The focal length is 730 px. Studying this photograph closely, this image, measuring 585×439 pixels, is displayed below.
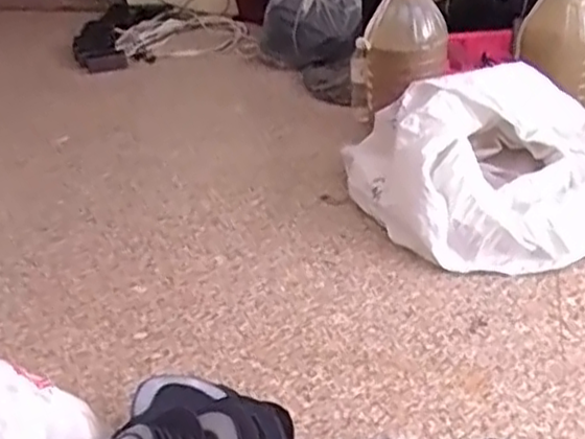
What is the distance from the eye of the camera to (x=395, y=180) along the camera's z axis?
4.527ft

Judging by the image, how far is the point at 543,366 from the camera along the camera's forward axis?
44.77 inches

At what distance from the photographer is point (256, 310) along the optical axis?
4.189ft

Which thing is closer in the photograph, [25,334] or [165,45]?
[25,334]

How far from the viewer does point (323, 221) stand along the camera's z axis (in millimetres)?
1468

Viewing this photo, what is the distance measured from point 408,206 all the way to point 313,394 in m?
0.43

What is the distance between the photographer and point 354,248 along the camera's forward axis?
1384mm

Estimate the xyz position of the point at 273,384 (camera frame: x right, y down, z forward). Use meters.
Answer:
(-0.030, 0.261, 1.155)

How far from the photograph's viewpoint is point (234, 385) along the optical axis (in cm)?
115.3

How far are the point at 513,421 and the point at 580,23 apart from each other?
2.993 feet

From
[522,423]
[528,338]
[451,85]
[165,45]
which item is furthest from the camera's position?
[165,45]

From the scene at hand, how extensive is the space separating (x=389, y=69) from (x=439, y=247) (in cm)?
49.3

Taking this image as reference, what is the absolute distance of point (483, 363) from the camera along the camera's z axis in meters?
1.16

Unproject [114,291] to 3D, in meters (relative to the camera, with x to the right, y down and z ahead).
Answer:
(-0.326, 0.131, 1.345)

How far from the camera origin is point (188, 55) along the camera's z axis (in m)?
2.06

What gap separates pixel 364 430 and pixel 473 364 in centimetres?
21.6

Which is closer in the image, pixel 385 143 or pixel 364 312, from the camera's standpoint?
pixel 364 312

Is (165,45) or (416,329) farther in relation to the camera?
(165,45)

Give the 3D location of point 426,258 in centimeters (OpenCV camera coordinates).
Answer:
(25.4, 7.4, 136.7)

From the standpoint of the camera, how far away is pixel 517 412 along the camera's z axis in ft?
3.53

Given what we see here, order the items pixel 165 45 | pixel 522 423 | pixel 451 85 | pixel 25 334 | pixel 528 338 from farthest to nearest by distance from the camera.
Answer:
1. pixel 165 45
2. pixel 451 85
3. pixel 25 334
4. pixel 528 338
5. pixel 522 423

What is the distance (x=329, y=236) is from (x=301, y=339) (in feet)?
0.88

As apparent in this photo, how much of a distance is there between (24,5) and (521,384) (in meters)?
1.78
